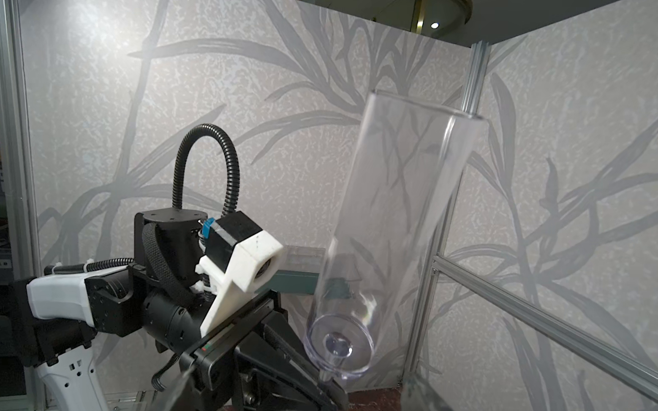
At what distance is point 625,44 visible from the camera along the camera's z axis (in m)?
0.572

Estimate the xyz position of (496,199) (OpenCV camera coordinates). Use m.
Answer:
(0.405, -0.011, 0.761)

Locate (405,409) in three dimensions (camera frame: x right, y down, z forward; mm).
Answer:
(23, 59, 88)

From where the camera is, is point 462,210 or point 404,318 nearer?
point 462,210

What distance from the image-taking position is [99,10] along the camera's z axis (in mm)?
522

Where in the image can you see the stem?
(327, 376)

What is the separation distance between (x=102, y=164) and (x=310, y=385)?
64.2 centimetres

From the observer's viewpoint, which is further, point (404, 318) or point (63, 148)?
point (404, 318)

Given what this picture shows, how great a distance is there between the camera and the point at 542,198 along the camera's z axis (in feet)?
2.191

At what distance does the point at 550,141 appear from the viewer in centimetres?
66.3

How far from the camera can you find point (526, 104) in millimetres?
717

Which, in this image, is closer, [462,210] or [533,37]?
[533,37]

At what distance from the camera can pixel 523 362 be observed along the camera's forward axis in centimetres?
66.7

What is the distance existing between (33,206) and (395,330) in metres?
0.995

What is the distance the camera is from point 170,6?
564 mm

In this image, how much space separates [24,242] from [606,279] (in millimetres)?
1115

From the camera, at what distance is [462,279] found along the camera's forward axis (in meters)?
0.787

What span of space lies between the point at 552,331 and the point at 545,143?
0.358m
